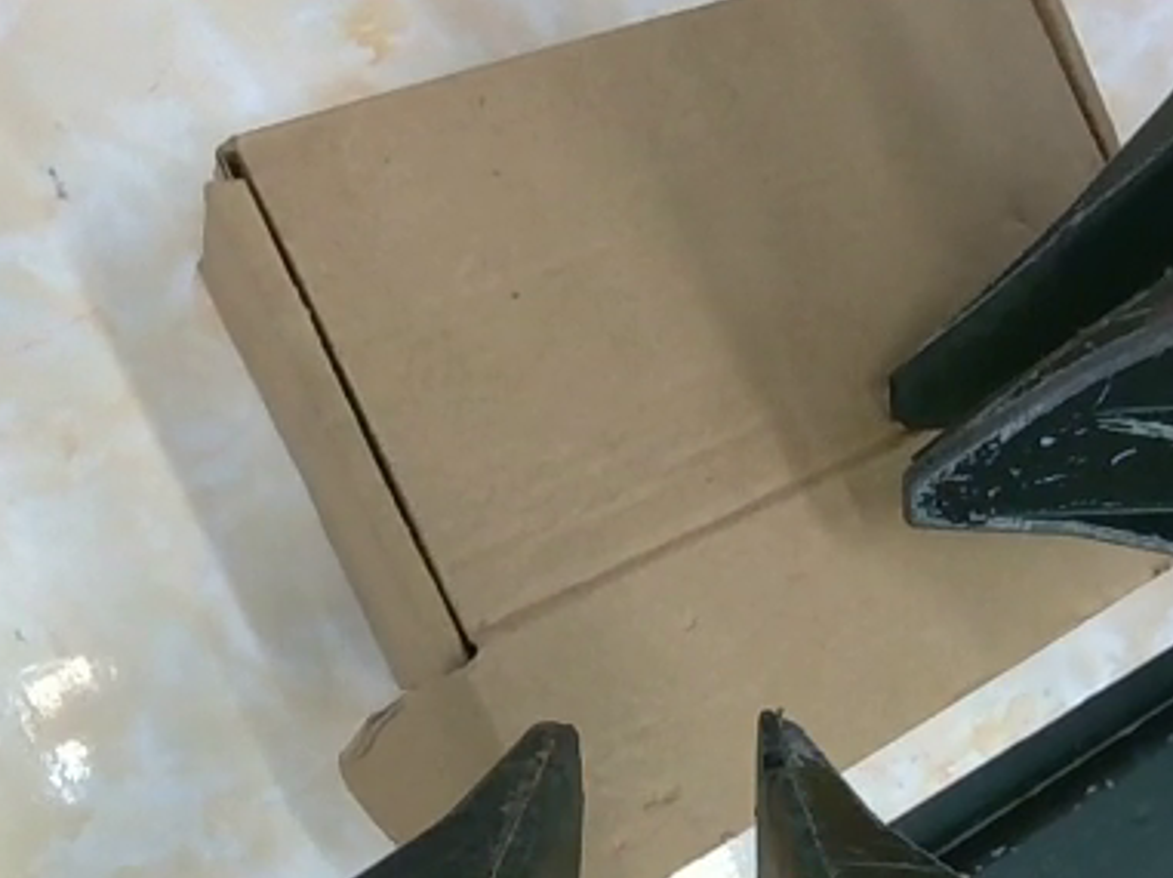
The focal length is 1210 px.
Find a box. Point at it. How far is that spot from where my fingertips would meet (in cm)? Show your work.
Where the fingertips would meet: at (663, 751), depth ~ 14.9 cm
Box: at (568, 309), depth ~ 20.9 cm
Ahead = object depth - fingertip depth = 20.9 - 14.9 = 6.0 cm
Right of the fingertips ~ -1.6 cm
Down from the fingertips ~ -6.9 cm
Total distance = sqrt(ahead**2 + right**2 + down**2) = sqrt(6.0**2 + (-1.6)**2 + (-6.9)**2) = 9.3 cm
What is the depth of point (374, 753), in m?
0.211
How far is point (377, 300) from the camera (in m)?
0.197
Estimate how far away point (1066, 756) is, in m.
0.309
